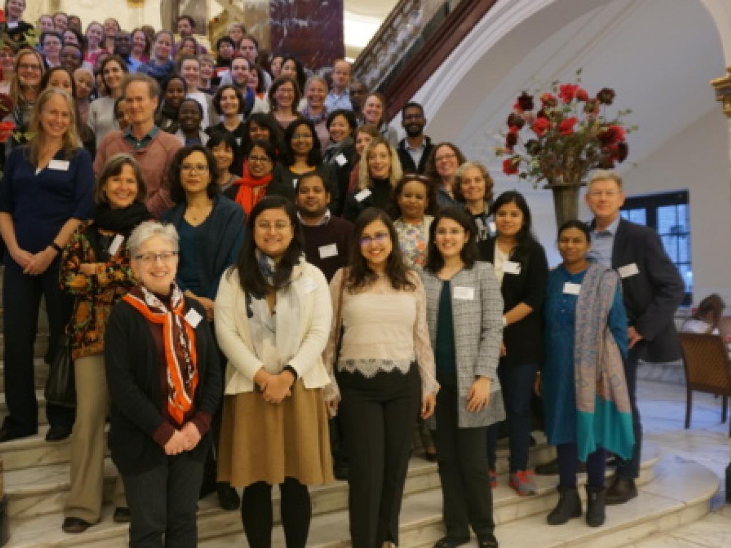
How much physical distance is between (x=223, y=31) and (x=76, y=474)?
39.8 feet

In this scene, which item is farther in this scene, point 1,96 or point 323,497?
point 323,497

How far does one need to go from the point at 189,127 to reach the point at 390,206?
1752mm

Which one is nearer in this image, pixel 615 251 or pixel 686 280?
pixel 615 251

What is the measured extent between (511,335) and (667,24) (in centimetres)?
576

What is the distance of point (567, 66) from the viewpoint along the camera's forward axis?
8069mm

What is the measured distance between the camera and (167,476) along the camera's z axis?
2394mm

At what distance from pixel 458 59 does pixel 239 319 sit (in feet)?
18.1

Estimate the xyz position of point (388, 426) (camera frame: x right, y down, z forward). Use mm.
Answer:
(91, 634, 2883)

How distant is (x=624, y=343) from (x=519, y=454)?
0.82m

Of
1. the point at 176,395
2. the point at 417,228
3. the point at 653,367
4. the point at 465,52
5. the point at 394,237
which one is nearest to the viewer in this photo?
the point at 176,395

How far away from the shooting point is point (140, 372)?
92.7 inches

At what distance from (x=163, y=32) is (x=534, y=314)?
4709mm

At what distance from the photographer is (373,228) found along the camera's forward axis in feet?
9.54

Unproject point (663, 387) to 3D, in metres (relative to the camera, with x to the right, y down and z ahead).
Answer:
(3.74, 1.43, 9.01)

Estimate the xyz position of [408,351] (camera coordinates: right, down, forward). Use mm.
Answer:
(178, 324, 2908)

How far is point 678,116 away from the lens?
32.2 ft

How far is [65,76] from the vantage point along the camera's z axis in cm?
421

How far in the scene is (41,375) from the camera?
12.3 feet

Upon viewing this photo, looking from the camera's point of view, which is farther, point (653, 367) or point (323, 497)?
point (653, 367)

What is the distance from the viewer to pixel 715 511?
4331 mm

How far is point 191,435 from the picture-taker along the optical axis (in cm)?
237

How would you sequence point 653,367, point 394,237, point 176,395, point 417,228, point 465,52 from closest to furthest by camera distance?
point 176,395 < point 394,237 < point 417,228 < point 465,52 < point 653,367
